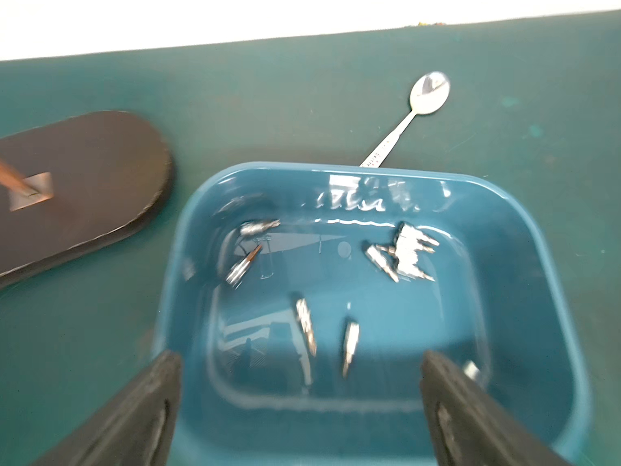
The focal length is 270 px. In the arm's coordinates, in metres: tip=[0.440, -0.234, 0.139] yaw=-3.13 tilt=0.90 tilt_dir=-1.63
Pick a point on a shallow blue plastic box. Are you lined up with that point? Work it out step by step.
Shallow blue plastic box: pixel (271, 407)
Going straight down, the gripper lands at: (290, 359)
Offset right in the picture: about -0.012 m
Offset up in the picture: about -0.028 m
Picture right, in the arm's axes = (cos(yaw), sin(yaw)) = (cos(-3.13), sin(-3.13)) = (-1.000, -0.012)
Picture up, in the arm's axes = (-sin(yaw), cos(yaw)) = (0.012, -1.000)
Move = offset right * picture right + offset up * picture up = -0.012 * (-1.000, -0.012) + (-0.028) * (0.012, -1.000) = (0.012, 0.028) m
Goal = tip + move = (0.440, -0.234) + (0.012, 0.028) = (0.452, -0.206) m
Distance to move = sqrt(0.012^2 + 0.028^2) = 0.030 m
Lined up (within 0.02 m)? 0.030 >= 0.02, so no
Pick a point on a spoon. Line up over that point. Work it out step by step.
Spoon: pixel (428, 95)
Going straight down, the gripper lands at: (290, 359)
Offset right in the picture: about 0.147 m
Offset up in the picture: about 0.238 m
Picture right, in the arm's axes = (cos(yaw), sin(yaw)) = (cos(-3.13), sin(-3.13)) = (-1.000, -0.012)
Picture up, in the arm's axes = (-sin(yaw), cos(yaw)) = (0.012, -1.000)
Move = offset right * picture right + offset up * picture up = 0.147 * (-1.000, -0.012) + 0.238 * (0.012, -1.000) = (-0.144, -0.240) m
Goal = tip + move = (0.440, -0.234) + (-0.144, -0.240) = (0.296, -0.474) m
Distance to move = sqrt((-0.144)^2 + (-0.240)^2) = 0.280 m
Lined up already (within 0.02 m)? 0.280 >= 0.02, so no
